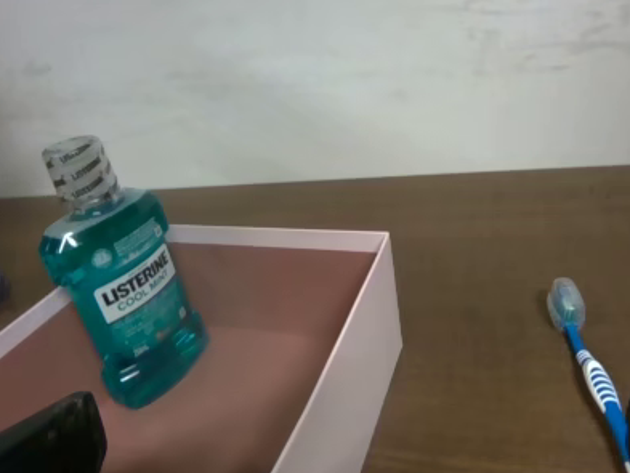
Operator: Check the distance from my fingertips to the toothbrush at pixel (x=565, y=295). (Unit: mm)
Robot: 302
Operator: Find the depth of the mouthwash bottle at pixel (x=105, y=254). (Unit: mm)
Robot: 298
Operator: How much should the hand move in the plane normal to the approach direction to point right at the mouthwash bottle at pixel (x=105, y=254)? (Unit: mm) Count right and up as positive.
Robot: (-143, -66)
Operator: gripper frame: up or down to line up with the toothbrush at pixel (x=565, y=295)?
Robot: down
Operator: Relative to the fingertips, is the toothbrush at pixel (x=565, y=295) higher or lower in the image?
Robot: higher
